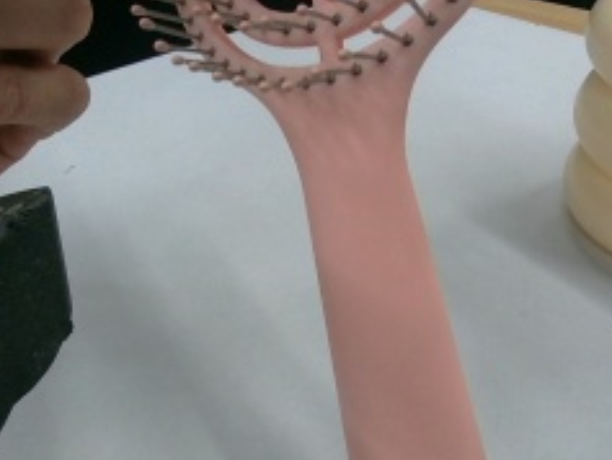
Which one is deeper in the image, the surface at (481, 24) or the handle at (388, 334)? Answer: The surface at (481, 24).
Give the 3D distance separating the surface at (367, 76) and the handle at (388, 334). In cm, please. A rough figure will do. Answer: 5 cm.
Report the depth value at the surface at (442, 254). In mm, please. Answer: 246 mm.
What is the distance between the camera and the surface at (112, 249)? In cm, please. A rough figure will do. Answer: 28 cm.
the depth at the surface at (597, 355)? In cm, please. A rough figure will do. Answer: 19 cm.
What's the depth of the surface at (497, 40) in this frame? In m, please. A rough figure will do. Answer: 0.43 m.
